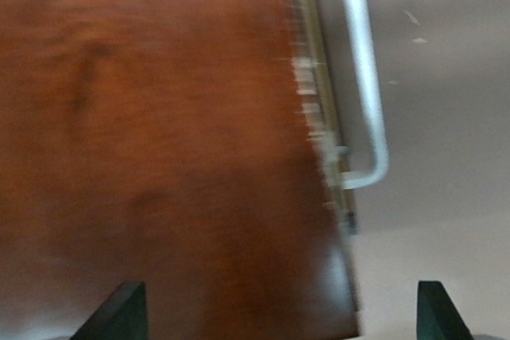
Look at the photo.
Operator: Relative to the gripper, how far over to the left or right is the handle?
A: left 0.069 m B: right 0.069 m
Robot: B
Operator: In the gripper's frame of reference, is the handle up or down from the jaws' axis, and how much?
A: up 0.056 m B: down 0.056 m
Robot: A
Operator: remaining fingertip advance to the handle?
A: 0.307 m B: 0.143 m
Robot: A
